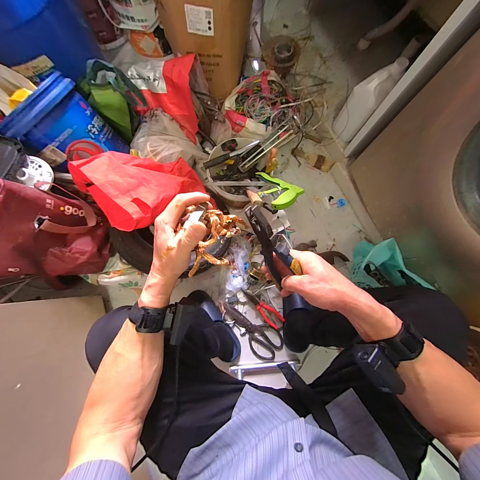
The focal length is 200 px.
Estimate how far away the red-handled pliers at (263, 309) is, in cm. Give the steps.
Edges: (241, 289), (284, 322)
Actual size parallel to the image plane ≈ 19.6 cm
Size in pixels = √((284 − 241)² + (322 − 289)²) = 54 px
Distance from the camera = focal length × actual size / size in pixels = 200 × 19.6 / 54 = 72.6 cm
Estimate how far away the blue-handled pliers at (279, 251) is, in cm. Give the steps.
Edges: (255, 205), (293, 274)
Actual size parallel to the image plane ≈ 12.4 cm
Size in pixels = √((293 − 255)² + (274 − 205)²) = 79 px
Distance from the camera = focal length × actual size / size in pixels = 200 × 12.4 / 79 = 31.4 cm
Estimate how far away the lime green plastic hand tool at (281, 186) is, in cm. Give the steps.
Edges: (255, 173), (303, 193)
Actual size parallel to the image plane ≈ 16.0 cm
Size in pixels = √((303 − 255)² + (193 − 173)²) = 52 px
Distance from the camera = focal length × actual size / size in pixels = 200 × 16.0 / 52 = 61.5 cm
